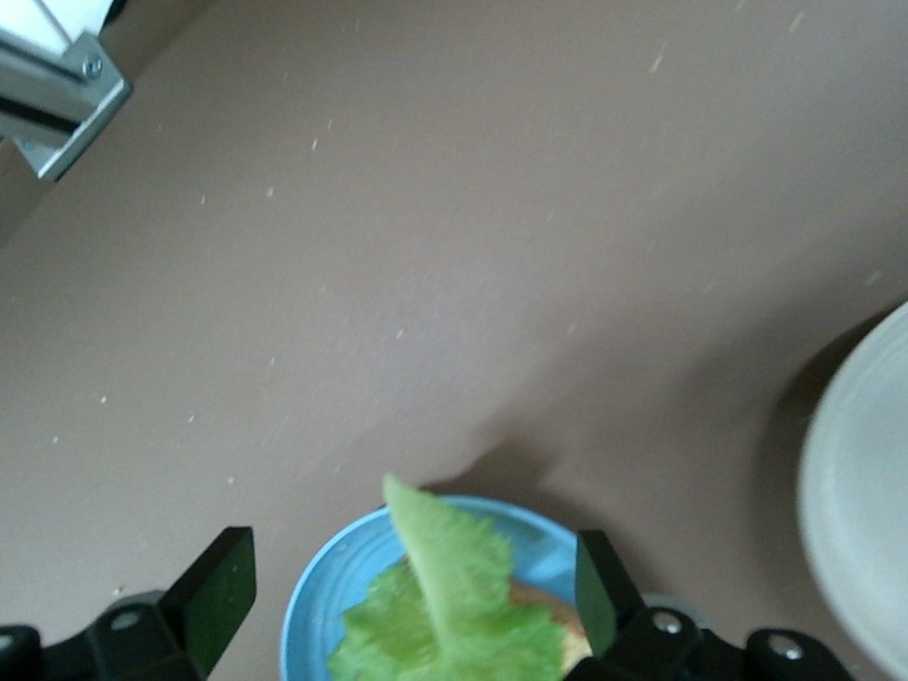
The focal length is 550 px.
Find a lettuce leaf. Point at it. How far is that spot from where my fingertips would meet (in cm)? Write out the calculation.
Where the fingertips would meet: at (421, 543), depth: about 16.4 cm
Lettuce leaf: at (436, 617), depth: about 25.1 cm
Forward = object depth - fingertip depth = 25.1 - 16.4 = 8.7 cm
Right of the fingertips: about 0.1 cm
Down from the fingertips: about 6.6 cm
Distance = sqrt(forward^2 + right^2 + down^2) = sqrt(8.7^2 + 0.1^2 + 6.6^2) = 10.9 cm
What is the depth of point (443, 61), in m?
0.272
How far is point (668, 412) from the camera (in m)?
0.260
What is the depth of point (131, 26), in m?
0.314
